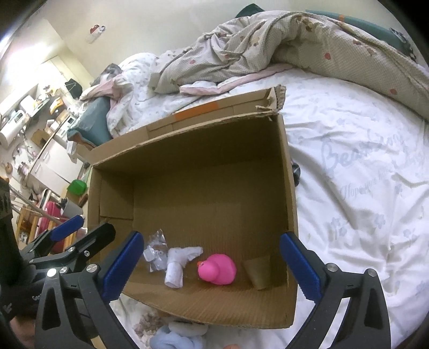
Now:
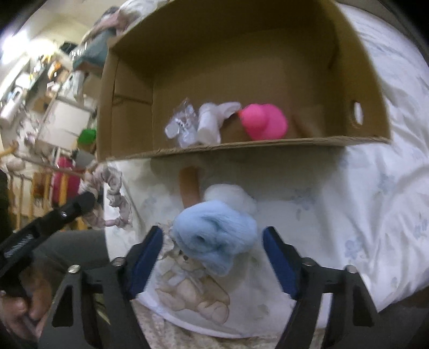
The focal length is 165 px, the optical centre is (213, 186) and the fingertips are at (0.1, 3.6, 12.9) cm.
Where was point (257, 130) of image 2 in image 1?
[210, 281]
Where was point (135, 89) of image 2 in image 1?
[118, 208]
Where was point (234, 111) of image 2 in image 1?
[196, 255]
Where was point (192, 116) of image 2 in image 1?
[164, 247]
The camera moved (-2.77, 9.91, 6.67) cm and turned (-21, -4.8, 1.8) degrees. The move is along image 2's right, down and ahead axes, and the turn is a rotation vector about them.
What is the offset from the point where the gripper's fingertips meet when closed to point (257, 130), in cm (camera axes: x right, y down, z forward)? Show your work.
Same point in image 1: (210, 281)
Lens distortion: too large to triangulate
Estimated depth: about 14.8 cm
Right of the camera: about 4.2 cm
Down from the camera: about -5.3 cm
From the fingertips = (right, down, depth) - fingertips = (4.2, -5.3, 14.8) - (0.1, 3.6, 12.9) = (4.1, -8.9, 1.9) cm
Is that point where the fingertips would close? no
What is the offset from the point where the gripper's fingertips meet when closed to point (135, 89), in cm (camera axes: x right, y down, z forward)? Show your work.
Same point in image 1: (118, 208)
Lens distortion: too large to triangulate
Estimated depth: about 21.0 cm
Right of the camera: about -12.4 cm
Down from the camera: about -15.4 cm
From the fingertips = (right, down, depth) - fingertips = (-12.4, -15.4, 21.0) - (0.1, 3.6, 12.9) = (-12.5, -19.0, 8.1) cm
Is that point where the fingertips would close? no
